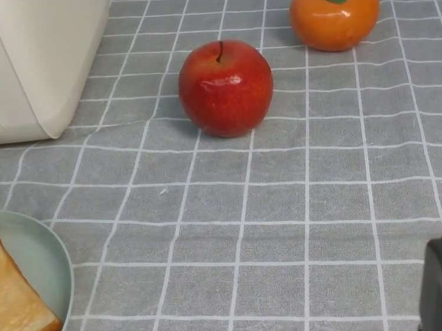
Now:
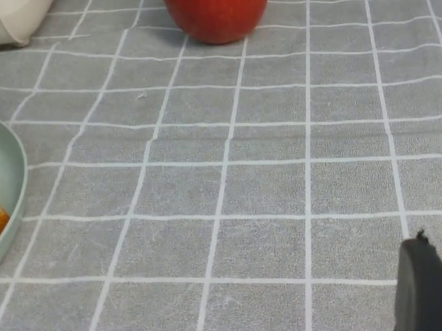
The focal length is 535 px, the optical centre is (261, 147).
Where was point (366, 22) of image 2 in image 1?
[358, 115]
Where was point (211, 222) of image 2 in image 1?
[226, 323]
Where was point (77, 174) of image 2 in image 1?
[113, 273]
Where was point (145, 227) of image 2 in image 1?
[172, 328]
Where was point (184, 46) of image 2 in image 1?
[198, 138]
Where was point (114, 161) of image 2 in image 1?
[143, 261]
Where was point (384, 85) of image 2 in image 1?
[372, 183]
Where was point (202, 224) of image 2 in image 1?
[218, 324]
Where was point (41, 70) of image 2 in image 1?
[76, 165]
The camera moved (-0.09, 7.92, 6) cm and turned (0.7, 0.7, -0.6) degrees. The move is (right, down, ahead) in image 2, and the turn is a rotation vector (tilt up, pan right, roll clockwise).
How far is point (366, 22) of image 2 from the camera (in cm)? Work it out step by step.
In image 1: (358, 115)
Lens distortion: small
Without the rotation = (358, 115) rotated by (-0.7, -0.7, 0.6) degrees = (351, 123)
Parallax in y = 123 - 22 = 101 px
Pixels from centre = 123 - 147 = -24 px
Depth = (focal length * move down - pixels from centre * move ahead) / parallax = (535 * 7.92 - (-24) * 6) / 101 = (4237.2 - (-144)) / 101 = 4381.2 / 101 = 43.4 cm
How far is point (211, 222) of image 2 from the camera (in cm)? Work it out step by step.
In image 1: (226, 323)
Lens distortion: small
Without the rotation = (226, 323) rotated by (-0.7, -0.7, 0.6) degrees = (217, 330)
Parallax in y = 330 - 222 = 108 px
Pixels from centre = 330 - 147 = 183 px
Depth = (focal length * move down - pixels from centre * move ahead) / parallax = (535 * 7.92 - 183 * 6) / 108 = (4237.2 - 1098) / 108 = 3139.2 / 108 = 29.1 cm
